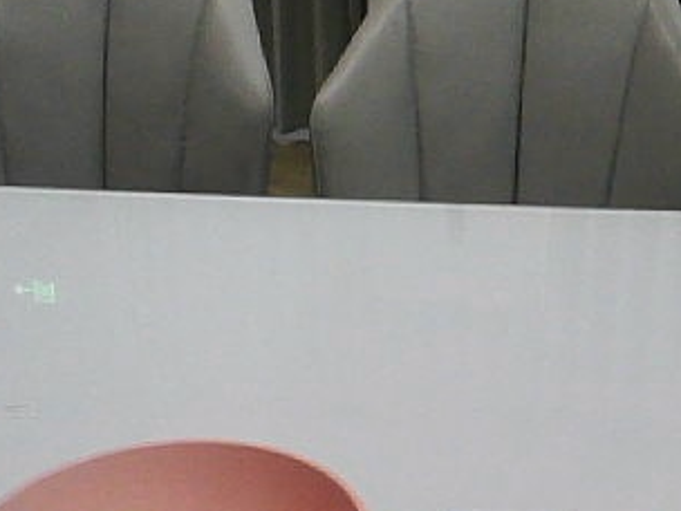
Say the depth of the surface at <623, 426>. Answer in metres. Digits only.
0.56
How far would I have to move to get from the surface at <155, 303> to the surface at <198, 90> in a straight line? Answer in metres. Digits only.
0.71
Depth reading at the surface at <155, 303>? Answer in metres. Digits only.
0.72
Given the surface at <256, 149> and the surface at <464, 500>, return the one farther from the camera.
surface at <256, 149>
